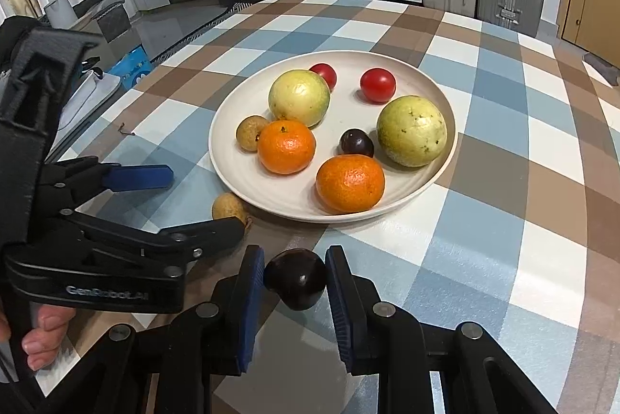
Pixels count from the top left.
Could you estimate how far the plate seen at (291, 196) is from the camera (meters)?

0.206m

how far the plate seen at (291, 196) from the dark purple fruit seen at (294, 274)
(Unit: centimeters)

9.4cm

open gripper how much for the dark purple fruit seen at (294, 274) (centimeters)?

2.6cm

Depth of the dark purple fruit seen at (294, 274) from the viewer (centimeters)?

11.6cm

